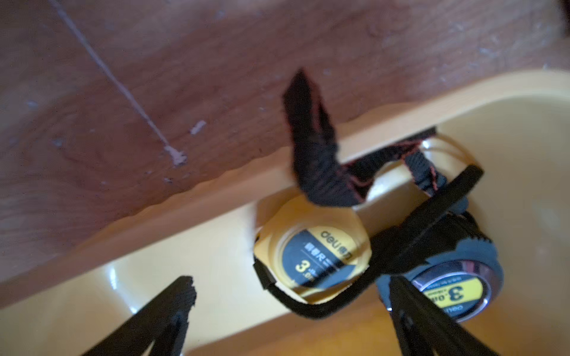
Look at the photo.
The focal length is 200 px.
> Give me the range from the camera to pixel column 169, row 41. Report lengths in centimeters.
Approximately 9.3 cm.
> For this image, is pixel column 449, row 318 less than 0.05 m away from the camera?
No.
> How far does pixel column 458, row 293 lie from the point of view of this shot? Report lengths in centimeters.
Approximately 10.9 cm.
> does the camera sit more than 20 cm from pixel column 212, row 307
No.
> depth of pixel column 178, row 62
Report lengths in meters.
Approximately 0.096 m.
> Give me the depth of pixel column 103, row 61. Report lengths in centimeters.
Approximately 9.3 cm.
